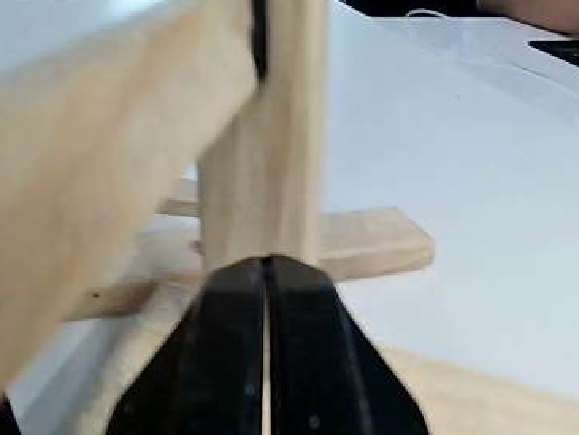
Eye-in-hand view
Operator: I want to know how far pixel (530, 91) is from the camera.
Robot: 551 mm.
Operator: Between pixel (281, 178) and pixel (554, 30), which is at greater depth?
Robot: Pixel (554, 30) is further away.
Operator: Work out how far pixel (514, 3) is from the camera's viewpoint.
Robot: Estimated at 851 mm.
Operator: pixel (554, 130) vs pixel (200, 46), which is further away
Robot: My answer is pixel (554, 130).
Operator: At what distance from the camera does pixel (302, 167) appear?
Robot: I'd estimate 142 mm.
